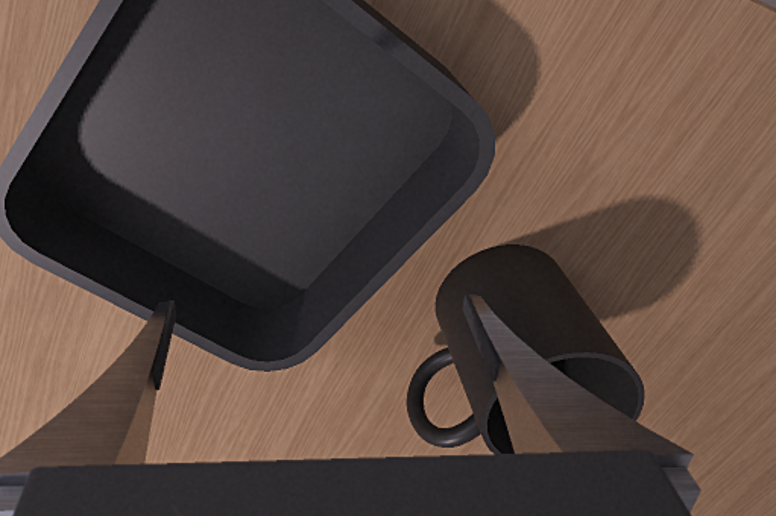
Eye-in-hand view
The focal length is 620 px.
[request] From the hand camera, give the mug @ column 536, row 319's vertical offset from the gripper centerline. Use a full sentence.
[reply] Seen from the wrist camera, the mug @ column 536, row 319 sits off the gripper axis vertically, at 87 millimetres down.
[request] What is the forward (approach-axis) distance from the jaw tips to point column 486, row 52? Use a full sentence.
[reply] The axial distance from the jaws to point column 486, row 52 is 157 millimetres.
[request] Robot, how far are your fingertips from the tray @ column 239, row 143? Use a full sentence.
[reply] Measured from the fingertips, the tray @ column 239, row 143 is 154 millimetres away.
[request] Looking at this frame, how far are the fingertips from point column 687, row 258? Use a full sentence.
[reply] The Euclidean distance from the gripper fingertips to point column 687, row 258 is 300 millimetres.
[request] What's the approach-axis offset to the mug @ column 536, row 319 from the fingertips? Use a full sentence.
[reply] The along-axis distance from the fingertips to the mug @ column 536, row 319 works out to 92 millimetres.
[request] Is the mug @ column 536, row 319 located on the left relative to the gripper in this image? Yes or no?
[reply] no
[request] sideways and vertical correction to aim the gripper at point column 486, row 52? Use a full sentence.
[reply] The in-plane displacement between the gripper axis and point column 486, row 52 amounts to 91 millimetres to the right and 28 millimetres up.
